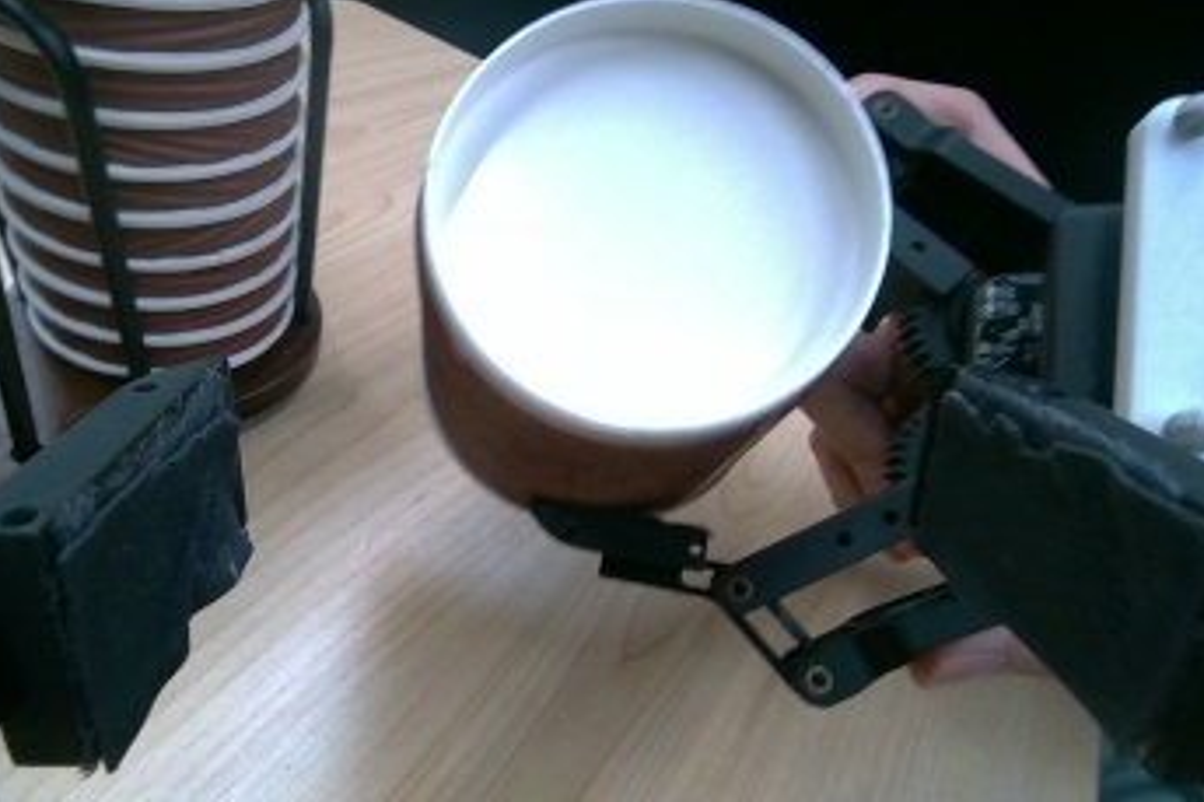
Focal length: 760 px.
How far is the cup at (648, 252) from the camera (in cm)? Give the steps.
True size ≈ 6.3 cm
Edge pixels: (421, 252), (887, 252)
Size in pixels = 887 − 421 = 466 px
Depth = focal length × true size / size in pixels = 760 × 6.3 / 466 = 10.3 cm
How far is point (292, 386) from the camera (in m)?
0.27
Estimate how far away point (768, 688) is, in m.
0.22
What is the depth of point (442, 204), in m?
0.11
